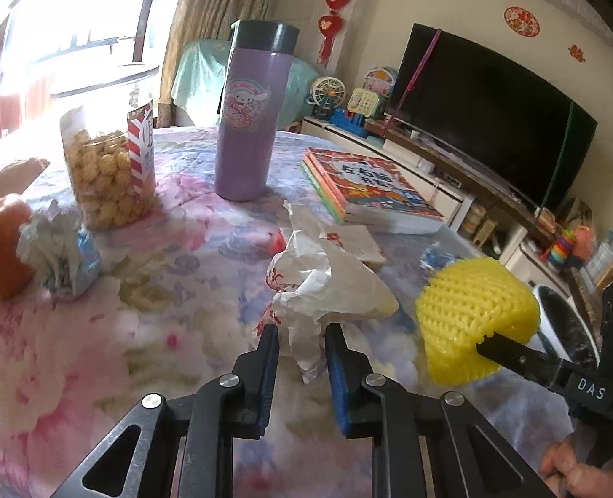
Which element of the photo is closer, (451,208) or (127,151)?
(127,151)

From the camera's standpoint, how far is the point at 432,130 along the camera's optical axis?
50.14 inches

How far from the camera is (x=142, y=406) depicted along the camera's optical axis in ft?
0.185

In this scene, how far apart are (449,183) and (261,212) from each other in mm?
1332

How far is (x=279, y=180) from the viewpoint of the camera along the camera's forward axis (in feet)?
1.025

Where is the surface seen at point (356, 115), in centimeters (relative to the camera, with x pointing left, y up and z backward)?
(-31.0, 83.6, -144.9)

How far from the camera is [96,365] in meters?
0.099

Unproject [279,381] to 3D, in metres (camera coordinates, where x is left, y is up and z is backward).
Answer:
(0.014, -0.071, -0.127)

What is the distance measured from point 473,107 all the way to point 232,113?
145.1 cm

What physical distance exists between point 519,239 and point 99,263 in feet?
5.069

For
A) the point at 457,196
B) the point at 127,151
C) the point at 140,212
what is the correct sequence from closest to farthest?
the point at 127,151 → the point at 140,212 → the point at 457,196

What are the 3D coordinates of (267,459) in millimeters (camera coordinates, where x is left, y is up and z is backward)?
(18, -99, -92)

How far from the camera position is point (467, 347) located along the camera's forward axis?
0.367 ft

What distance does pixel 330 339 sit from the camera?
0.326ft

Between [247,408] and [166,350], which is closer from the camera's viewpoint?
[247,408]

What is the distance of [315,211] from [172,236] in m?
0.147

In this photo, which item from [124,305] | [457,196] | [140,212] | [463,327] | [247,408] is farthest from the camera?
[457,196]

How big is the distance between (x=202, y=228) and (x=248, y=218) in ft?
0.149

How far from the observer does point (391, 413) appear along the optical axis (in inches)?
2.33

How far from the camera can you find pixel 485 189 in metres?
1.057

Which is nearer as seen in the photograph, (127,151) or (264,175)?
(127,151)

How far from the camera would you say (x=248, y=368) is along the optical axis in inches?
3.29

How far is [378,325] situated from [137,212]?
0.748ft
